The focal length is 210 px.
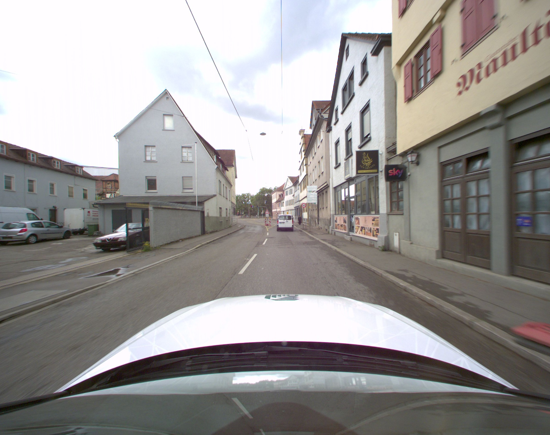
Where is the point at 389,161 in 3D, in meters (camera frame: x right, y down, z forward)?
(4.38, -2.14, 8.17)

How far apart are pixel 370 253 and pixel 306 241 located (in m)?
5.59

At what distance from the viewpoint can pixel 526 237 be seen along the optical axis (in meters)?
3.73

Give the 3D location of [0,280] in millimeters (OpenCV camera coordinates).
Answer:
(-7492, 1695, 5529)

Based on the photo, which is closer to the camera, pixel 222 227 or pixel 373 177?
pixel 373 177

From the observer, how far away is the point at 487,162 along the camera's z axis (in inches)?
170

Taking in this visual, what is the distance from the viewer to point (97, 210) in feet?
59.4

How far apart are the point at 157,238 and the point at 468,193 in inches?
497

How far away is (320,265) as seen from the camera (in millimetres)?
6614

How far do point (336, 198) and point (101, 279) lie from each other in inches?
577

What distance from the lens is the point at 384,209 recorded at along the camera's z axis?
841cm

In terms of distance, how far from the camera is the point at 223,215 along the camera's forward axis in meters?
27.0

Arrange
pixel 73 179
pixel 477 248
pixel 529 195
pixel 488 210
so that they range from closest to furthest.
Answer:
pixel 529 195 → pixel 488 210 → pixel 477 248 → pixel 73 179

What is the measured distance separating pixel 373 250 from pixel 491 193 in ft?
15.0

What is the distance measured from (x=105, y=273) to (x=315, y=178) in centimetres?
2016

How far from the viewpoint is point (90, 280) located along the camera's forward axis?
550 centimetres

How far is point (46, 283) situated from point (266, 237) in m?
12.0

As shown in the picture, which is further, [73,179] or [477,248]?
[73,179]

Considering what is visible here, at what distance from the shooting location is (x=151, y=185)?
83.3ft

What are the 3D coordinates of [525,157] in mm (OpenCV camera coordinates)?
(4540, -1066, 3796)

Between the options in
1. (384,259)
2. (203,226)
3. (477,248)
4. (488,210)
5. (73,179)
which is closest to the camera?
(488,210)

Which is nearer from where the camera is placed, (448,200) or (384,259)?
(448,200)

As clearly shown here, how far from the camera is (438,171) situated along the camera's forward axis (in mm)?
5712
